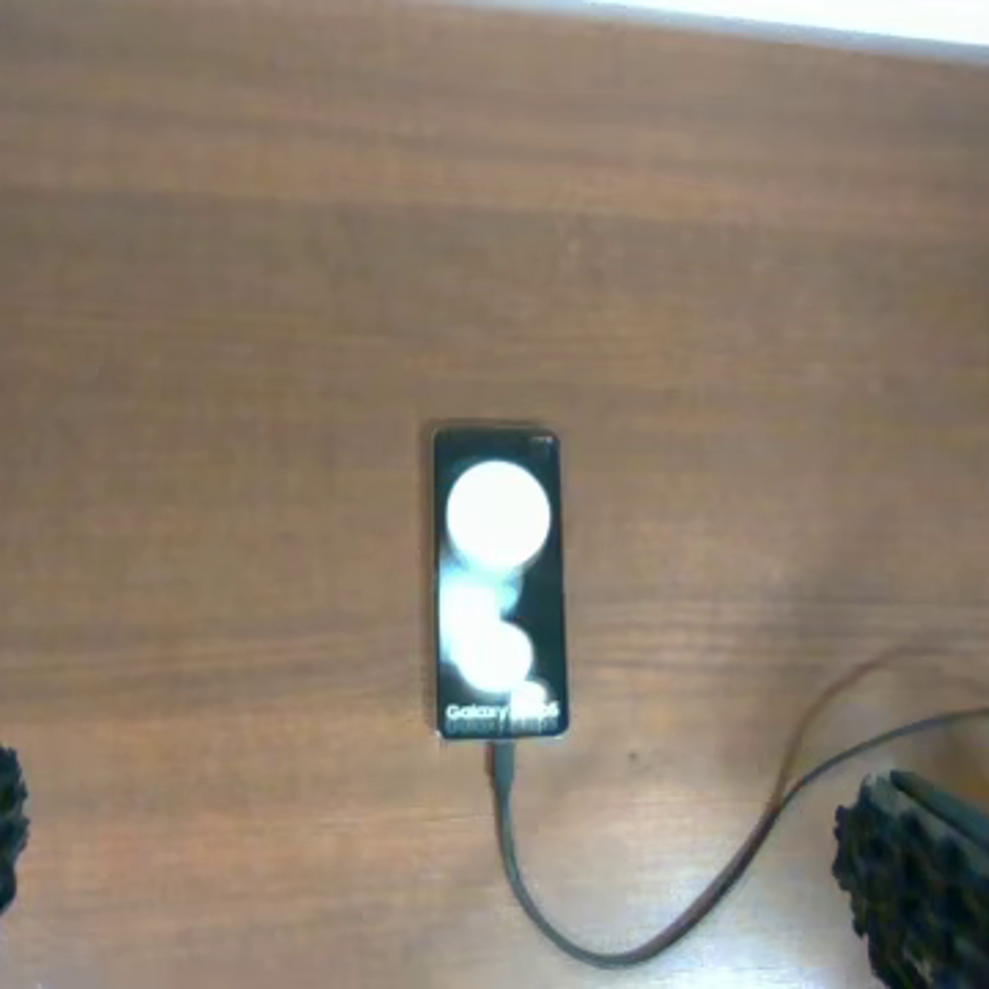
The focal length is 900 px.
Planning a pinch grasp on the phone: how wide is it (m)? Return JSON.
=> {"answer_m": 0.068}
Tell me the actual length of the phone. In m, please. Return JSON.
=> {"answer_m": 0.166}
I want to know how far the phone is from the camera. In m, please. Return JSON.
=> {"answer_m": 0.485}
